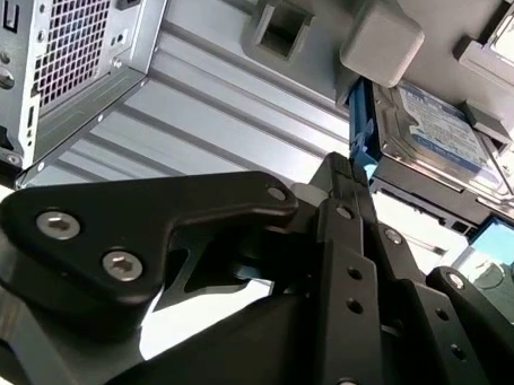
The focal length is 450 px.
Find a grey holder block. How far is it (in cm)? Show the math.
Location: (384, 40)
Edges: (363, 76), (398, 5)
Apparent size = √((398 - 363)² + (76 - 5)²) = 79 px
Physical size ≈ 3.3 cm
Depth = focal length · physical size / apparent size = 450 · 3.3 / 79 = 18.8 cm
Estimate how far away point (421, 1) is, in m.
0.309
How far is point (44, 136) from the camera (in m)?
0.233
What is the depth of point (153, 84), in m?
0.359
